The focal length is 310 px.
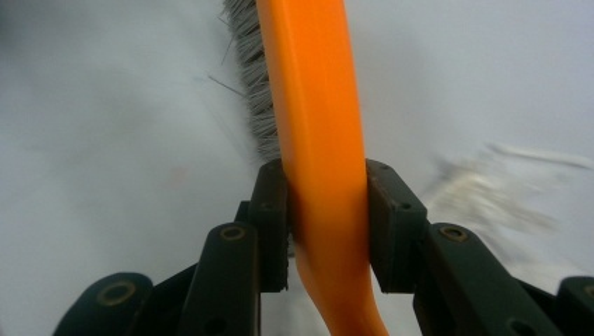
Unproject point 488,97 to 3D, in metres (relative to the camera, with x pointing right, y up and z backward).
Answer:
(0.103, 0.038, -0.162)

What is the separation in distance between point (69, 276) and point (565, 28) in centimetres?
29.6

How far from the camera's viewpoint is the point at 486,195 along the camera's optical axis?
15.3 cm

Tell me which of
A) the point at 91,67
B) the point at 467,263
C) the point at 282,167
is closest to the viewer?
the point at 467,263

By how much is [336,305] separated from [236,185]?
9.0 centimetres

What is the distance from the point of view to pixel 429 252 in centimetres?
6.9

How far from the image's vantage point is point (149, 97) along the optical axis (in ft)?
0.567

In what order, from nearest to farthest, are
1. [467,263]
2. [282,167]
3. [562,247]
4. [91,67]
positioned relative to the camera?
[467,263] → [282,167] → [562,247] → [91,67]

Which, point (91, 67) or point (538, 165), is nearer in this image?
point (538, 165)

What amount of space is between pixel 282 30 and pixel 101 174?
0.460 feet

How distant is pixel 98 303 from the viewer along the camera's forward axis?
0.176 feet

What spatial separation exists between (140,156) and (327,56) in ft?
0.424

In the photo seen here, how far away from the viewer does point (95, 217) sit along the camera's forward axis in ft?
0.526

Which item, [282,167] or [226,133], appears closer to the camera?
[282,167]

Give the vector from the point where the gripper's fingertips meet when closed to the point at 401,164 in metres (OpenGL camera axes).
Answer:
(0.046, 0.008, -0.047)

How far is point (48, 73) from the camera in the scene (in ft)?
0.579

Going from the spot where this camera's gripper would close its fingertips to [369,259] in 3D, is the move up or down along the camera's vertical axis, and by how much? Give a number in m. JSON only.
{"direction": "down", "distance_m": 0.021}

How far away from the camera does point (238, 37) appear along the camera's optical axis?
0.406 ft

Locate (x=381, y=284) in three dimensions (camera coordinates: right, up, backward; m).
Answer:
(0.023, -0.031, -0.081)

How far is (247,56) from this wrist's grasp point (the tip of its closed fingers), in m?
0.059

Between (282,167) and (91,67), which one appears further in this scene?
(91,67)

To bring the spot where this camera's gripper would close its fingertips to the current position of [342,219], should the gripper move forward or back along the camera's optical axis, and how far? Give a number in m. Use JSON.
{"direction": "back", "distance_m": 0.027}

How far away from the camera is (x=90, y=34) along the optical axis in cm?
18.2

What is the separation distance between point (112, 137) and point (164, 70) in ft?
0.157

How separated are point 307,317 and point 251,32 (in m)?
0.130

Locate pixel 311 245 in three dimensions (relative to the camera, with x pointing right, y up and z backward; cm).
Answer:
(0.4, -2.2, -8.7)

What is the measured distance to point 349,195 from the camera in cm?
8.5
